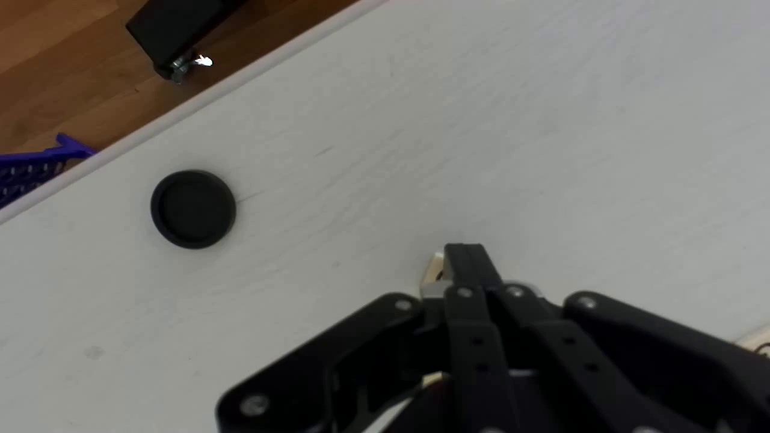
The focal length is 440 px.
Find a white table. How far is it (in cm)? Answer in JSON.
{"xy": [337, 181], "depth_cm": 17.3}
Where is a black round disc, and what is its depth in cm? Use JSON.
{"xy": [192, 210], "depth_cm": 17.3}
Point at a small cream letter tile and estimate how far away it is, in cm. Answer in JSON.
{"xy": [432, 272], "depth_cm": 18.2}
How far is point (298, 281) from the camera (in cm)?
18.3
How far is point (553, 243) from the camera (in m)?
0.180
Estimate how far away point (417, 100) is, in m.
0.166
